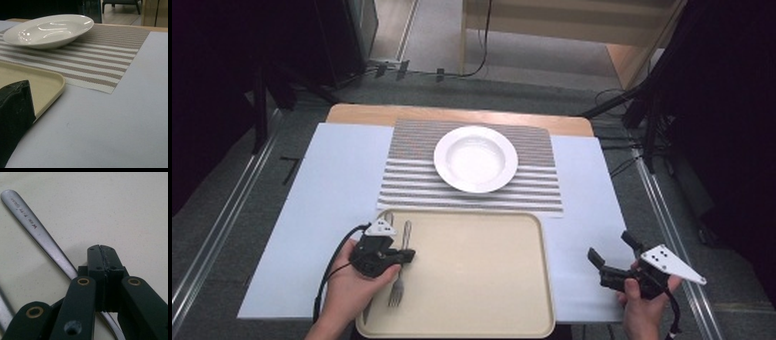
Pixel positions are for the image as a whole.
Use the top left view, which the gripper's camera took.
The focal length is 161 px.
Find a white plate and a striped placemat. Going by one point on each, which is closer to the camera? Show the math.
White plate: at (49, 30), depth ≈ 44.3 cm
Striped placemat: at (103, 55), depth ≈ 32.6 cm
Compare the depths: 32.6 < 44.3
Answer: striped placemat
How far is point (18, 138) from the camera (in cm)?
7.3
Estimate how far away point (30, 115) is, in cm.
8.4
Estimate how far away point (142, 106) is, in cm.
20.5
